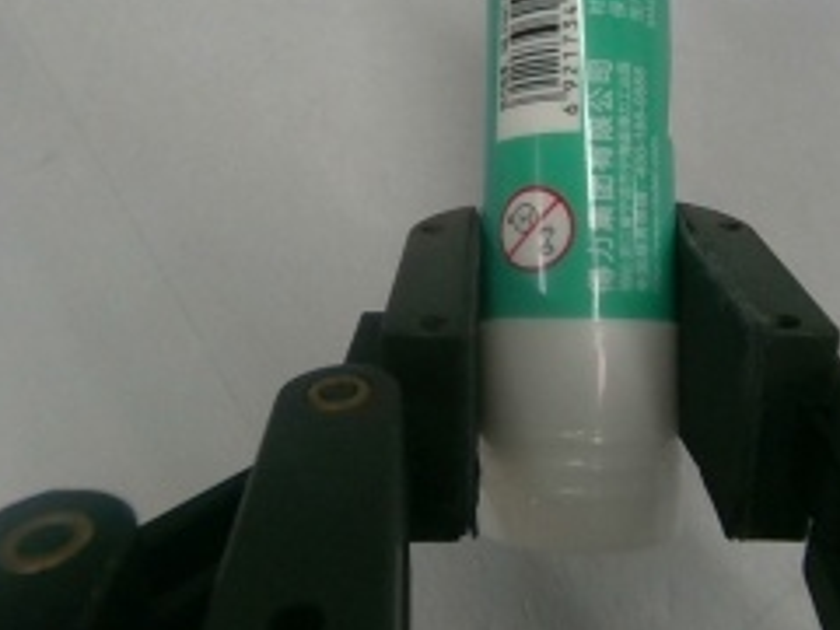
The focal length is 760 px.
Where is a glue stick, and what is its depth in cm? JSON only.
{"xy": [575, 208], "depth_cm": 7.4}
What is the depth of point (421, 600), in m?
0.136
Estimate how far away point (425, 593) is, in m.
0.136
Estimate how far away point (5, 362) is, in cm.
16.0
